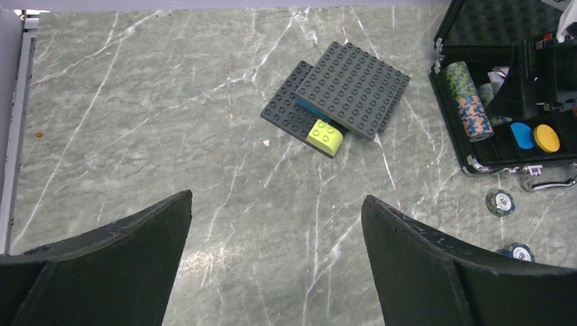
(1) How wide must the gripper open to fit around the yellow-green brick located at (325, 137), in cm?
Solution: Best guess: 5 cm.
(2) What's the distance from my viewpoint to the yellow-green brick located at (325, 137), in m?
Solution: Approximately 0.42 m.
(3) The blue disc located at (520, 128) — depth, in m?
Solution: The blue disc located at (520, 128) sits about 0.50 m away.
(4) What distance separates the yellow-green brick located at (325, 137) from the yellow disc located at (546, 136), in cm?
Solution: ~39 cm
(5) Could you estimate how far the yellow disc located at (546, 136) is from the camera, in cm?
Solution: I'd say 49 cm.
